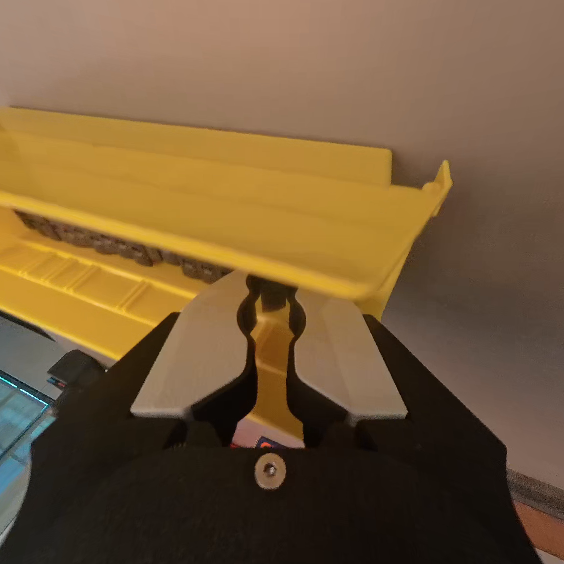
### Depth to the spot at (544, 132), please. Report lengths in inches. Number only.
3.9

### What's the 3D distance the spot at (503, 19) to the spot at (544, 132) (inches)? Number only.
1.6

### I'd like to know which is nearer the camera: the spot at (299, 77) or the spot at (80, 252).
spot at (299, 77)

